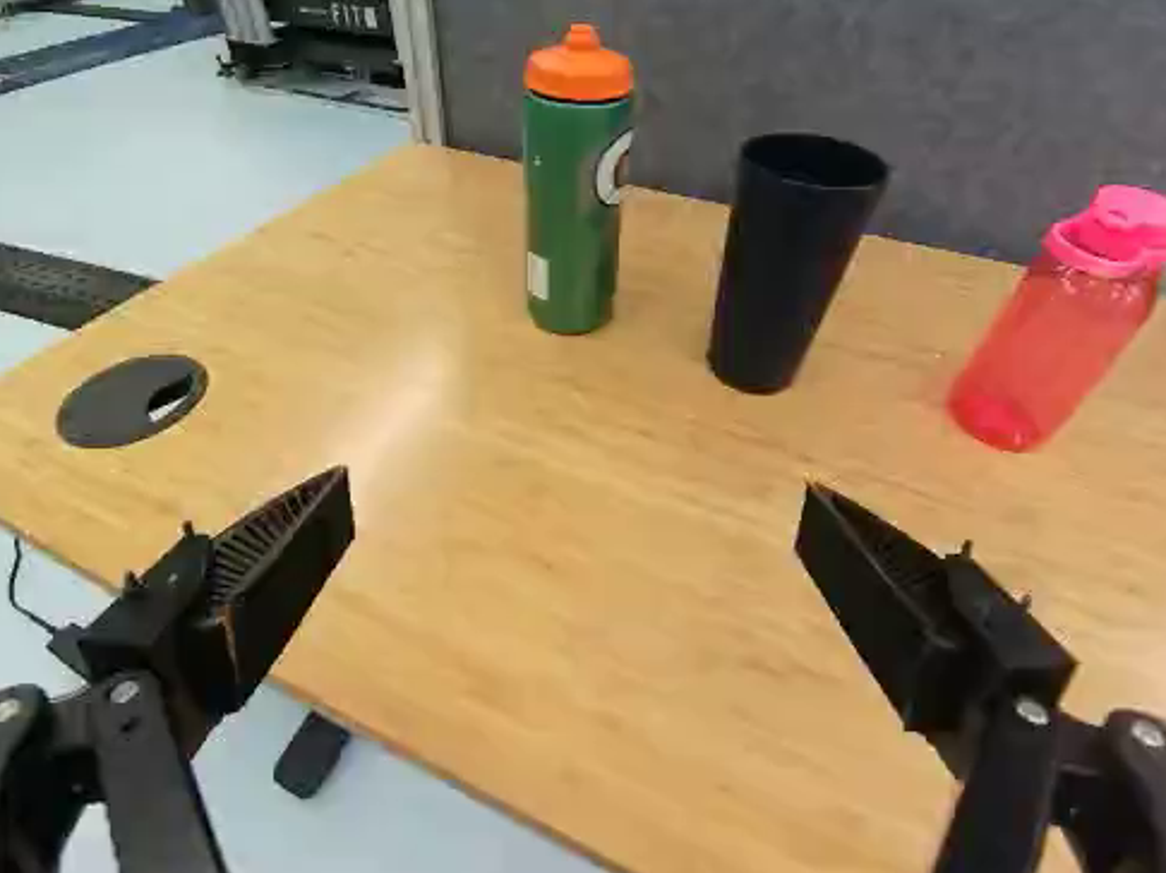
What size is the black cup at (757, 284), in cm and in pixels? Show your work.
Real size ≈ 17.9 cm
Endpoints: (716, 373), (828, 136)
Apparent size = √((828 - 716)² + (373 - 136)²) = 262 px
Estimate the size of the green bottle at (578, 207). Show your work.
Real size ≈ 21.9 cm
Endpoints: (578, 25), (578, 332)
Apparent size = 332 - 25 = 307 px
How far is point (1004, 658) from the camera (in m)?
0.106
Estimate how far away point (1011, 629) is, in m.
0.113
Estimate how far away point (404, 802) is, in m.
0.797
